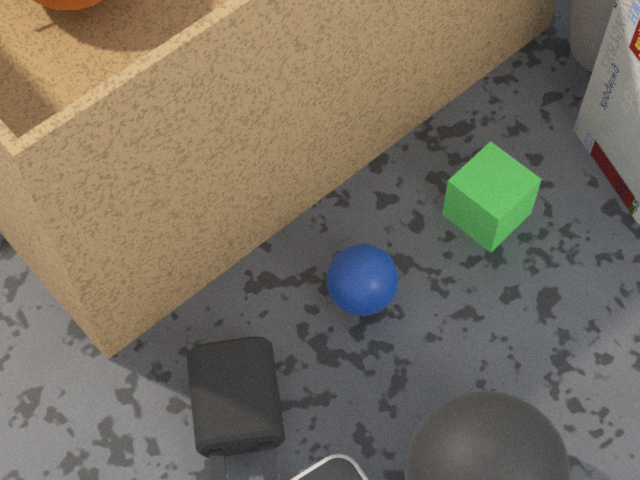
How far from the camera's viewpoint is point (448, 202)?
530mm

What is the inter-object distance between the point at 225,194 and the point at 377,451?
0.434ft

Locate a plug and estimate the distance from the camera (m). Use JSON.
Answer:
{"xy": [235, 402], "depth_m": 0.472}

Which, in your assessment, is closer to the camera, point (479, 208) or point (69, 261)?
point (69, 261)

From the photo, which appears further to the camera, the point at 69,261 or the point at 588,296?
the point at 588,296

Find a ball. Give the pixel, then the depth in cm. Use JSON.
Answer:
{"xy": [362, 279], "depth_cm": 49.0}

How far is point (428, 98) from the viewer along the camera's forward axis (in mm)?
556

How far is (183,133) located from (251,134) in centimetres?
4.4

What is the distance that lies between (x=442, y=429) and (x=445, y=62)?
7.80 inches

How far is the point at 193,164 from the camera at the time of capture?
441 mm

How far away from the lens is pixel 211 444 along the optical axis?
0.466m

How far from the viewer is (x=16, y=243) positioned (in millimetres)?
513

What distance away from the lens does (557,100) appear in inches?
22.71

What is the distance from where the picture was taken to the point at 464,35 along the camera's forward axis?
534 mm

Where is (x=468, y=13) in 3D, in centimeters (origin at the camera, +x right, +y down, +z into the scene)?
(7.1, -10.8, 52.0)

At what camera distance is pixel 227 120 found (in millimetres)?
436

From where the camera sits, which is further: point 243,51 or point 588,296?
point 588,296

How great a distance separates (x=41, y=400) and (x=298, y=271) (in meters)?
0.134

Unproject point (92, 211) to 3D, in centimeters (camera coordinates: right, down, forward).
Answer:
(-8.6, -1.1, 41.4)
